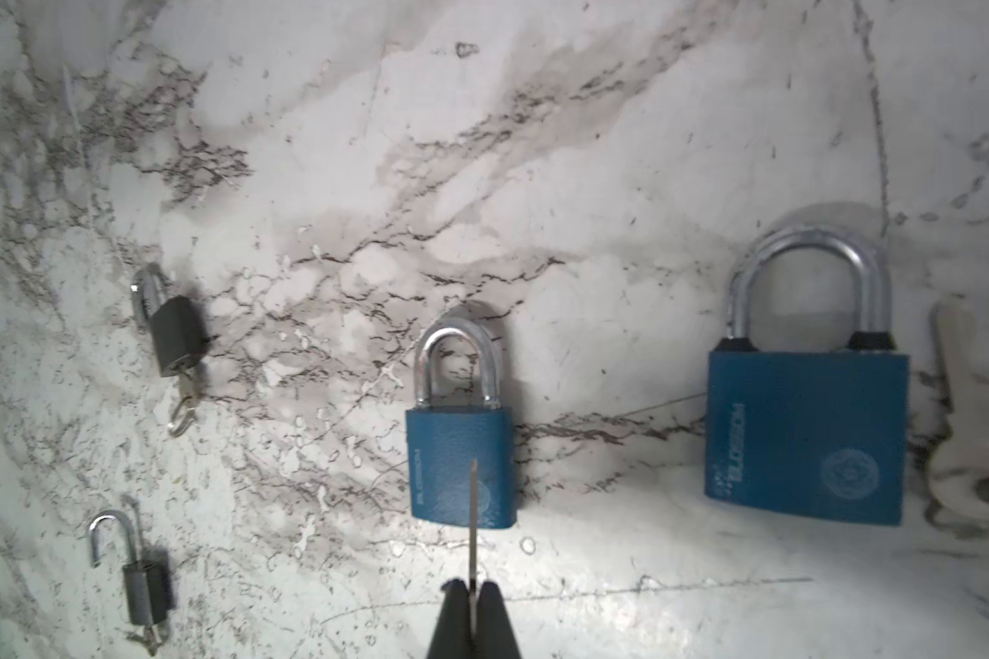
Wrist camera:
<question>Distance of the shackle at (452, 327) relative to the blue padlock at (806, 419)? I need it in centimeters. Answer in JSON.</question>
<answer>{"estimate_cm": 9.5}</answer>
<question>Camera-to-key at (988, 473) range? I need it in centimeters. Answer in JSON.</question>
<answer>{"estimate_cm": 9.1}</answer>
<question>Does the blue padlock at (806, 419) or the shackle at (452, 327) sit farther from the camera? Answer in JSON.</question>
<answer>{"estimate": "shackle"}</answer>
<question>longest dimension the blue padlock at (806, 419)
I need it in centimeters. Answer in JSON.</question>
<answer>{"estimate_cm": 6.1}</answer>
